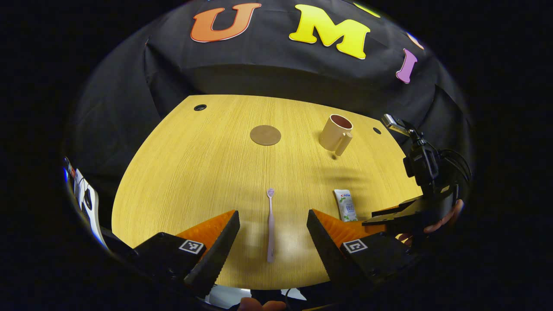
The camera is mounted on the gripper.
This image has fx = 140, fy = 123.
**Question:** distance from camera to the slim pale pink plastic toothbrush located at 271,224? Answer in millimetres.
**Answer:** 231 mm.

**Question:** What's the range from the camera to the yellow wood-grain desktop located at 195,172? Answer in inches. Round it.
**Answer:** 11 in.

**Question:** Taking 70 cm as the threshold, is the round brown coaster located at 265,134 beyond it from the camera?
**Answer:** No.

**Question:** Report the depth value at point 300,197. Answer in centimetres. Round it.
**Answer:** 28 cm.

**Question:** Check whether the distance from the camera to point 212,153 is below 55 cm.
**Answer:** Yes.

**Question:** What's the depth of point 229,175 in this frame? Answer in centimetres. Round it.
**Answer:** 29 cm.

